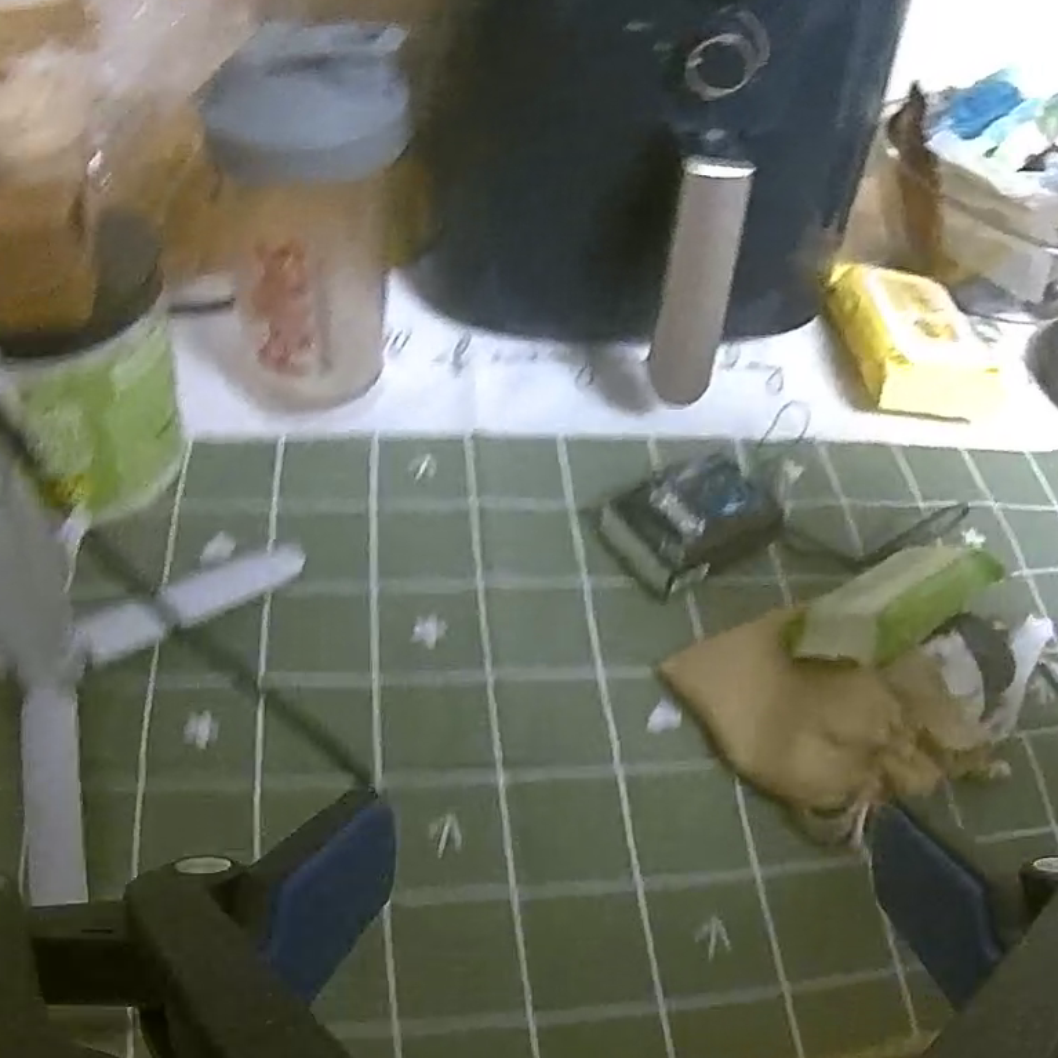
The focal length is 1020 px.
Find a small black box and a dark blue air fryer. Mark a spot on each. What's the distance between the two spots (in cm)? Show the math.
Small black box: pixel (687, 520), depth ≈ 46.7 cm
Dark blue air fryer: pixel (687, 113), depth ≈ 45.4 cm
Difference in the image plane ≈ 19.6 cm
Depth difference = 46.7 - 45.4 = 1.3 cm
Straight-line distance = √(difference in the image plane² + depth difference²) = √(19.6² + 1.3²) = 19.6 cm
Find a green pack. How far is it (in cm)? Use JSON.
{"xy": [894, 603], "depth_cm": 44.6}
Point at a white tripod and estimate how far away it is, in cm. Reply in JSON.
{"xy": [11, 541], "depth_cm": 29.1}
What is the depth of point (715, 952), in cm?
36.4
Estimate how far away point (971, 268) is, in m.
0.646
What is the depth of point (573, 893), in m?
0.371
